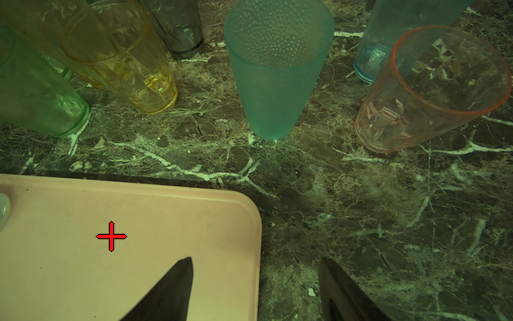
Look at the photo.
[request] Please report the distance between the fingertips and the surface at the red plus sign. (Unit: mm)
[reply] 189
